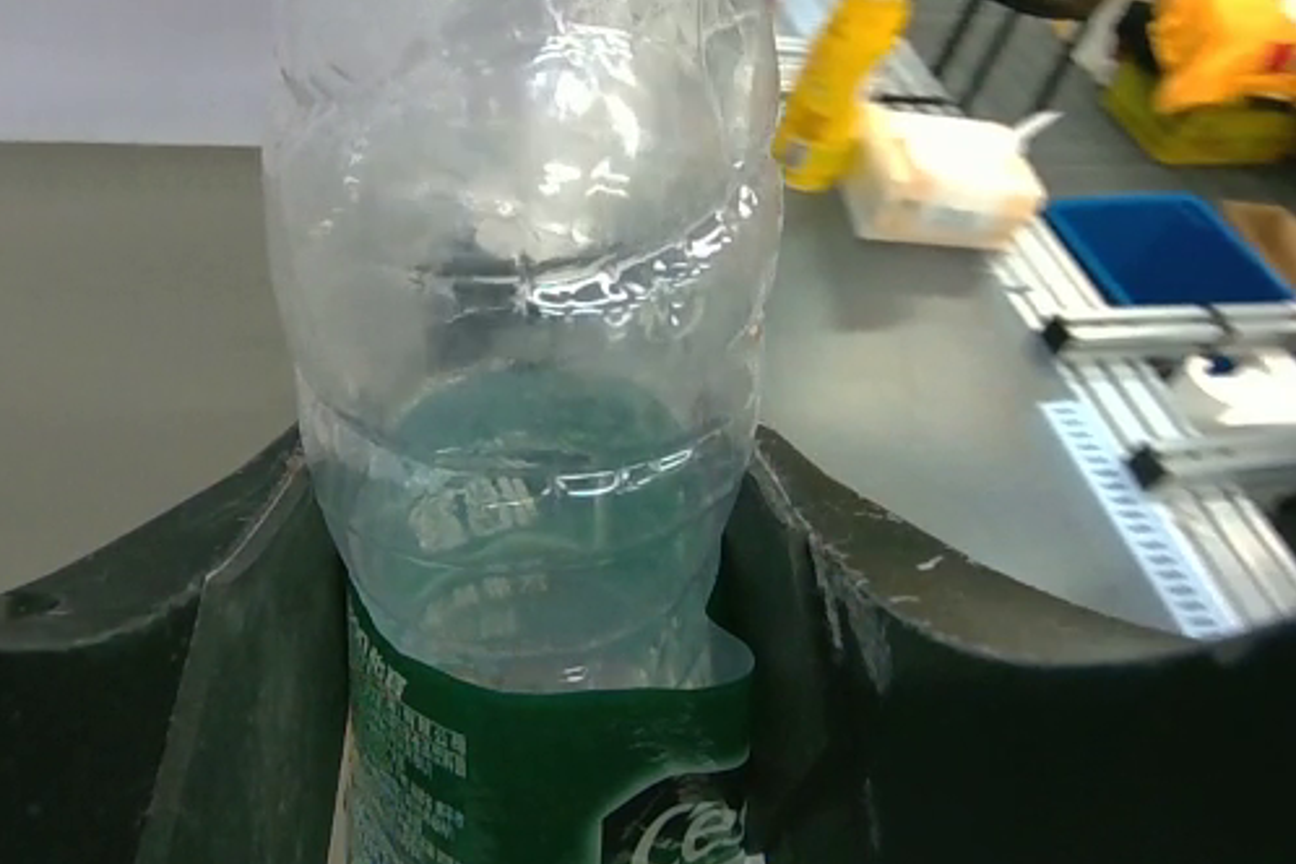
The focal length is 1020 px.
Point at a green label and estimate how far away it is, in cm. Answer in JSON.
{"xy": [490, 797], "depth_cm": 10.4}
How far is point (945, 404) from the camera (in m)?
0.742
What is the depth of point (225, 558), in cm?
8.7
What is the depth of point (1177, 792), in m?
0.043
